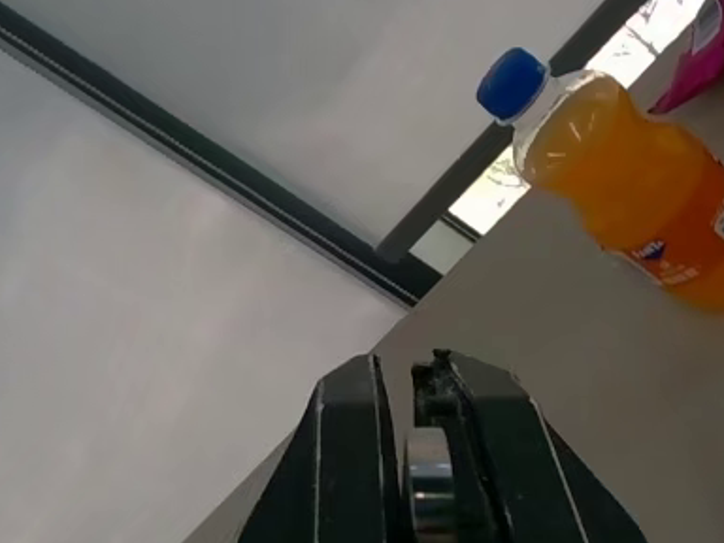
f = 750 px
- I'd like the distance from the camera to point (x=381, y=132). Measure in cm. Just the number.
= 74.8
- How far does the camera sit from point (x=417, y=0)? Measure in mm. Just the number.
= 665
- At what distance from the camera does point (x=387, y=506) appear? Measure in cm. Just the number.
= 6.6
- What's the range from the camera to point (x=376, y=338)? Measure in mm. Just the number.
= 877
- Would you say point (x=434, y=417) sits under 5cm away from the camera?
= No.
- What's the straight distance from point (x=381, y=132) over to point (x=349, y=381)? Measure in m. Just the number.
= 0.680
